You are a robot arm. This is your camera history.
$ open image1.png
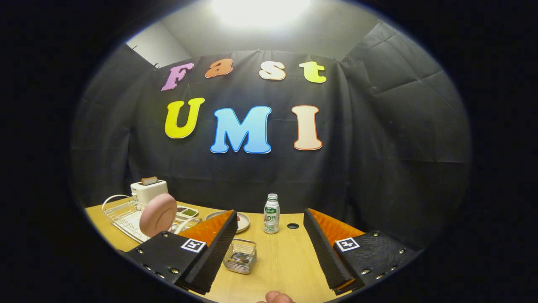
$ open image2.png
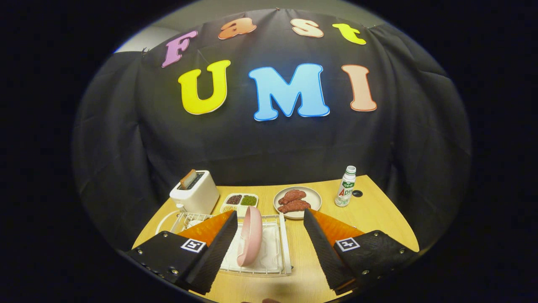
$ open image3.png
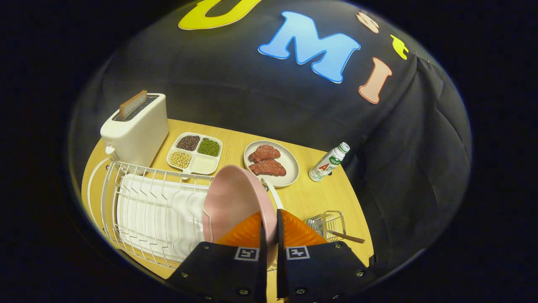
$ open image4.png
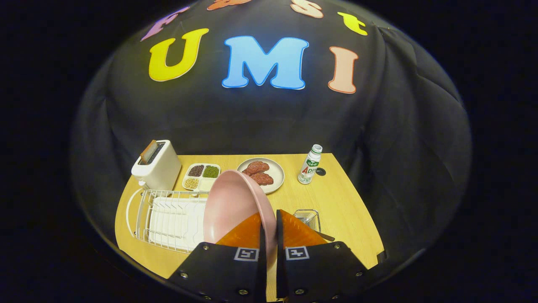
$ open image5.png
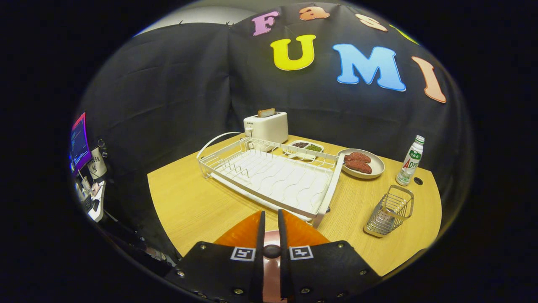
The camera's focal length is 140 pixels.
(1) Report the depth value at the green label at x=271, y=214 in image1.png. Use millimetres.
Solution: 454
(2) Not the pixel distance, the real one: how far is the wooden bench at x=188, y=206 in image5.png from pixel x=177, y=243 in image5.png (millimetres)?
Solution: 137
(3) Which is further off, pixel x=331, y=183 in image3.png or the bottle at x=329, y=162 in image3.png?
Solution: pixel x=331, y=183 in image3.png
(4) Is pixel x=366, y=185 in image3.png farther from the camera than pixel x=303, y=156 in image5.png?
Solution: Yes
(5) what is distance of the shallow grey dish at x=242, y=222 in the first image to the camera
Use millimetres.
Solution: 542
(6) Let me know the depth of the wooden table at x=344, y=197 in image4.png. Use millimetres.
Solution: 501
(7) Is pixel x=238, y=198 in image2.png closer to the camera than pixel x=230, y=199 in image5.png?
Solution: No
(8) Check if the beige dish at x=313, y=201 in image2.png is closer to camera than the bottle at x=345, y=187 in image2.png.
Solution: No
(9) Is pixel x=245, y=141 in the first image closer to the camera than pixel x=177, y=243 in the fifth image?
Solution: No
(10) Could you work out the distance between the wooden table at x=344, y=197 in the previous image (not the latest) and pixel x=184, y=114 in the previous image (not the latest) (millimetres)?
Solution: 810
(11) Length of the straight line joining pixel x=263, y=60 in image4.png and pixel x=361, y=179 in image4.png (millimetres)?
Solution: 957
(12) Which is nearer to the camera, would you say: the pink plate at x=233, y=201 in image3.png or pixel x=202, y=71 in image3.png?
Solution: pink plate at x=233, y=201 in image3.png
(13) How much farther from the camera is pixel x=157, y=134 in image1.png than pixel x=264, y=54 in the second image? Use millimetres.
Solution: 217
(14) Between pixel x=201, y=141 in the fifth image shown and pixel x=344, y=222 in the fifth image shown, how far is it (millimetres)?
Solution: 933
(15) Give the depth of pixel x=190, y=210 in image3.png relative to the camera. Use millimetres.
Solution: 245
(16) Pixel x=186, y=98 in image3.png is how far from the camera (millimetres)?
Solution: 390
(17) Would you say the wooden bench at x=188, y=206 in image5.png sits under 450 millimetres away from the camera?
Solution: Yes
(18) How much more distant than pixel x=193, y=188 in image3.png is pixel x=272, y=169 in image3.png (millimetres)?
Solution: 152
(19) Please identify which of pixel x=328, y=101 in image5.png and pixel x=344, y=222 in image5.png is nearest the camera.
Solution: pixel x=344, y=222 in image5.png
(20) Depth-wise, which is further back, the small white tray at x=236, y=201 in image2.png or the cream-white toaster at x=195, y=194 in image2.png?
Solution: small white tray
